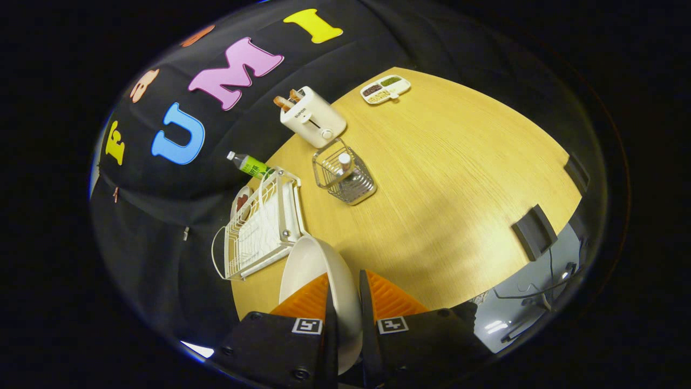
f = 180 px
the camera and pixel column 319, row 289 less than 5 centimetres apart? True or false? false
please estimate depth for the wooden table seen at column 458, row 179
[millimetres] 240 millimetres
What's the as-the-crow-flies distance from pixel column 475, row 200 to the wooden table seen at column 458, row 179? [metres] 0.048 metres
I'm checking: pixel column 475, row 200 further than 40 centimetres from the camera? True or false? false
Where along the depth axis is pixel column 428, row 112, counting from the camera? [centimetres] 31.5 centimetres
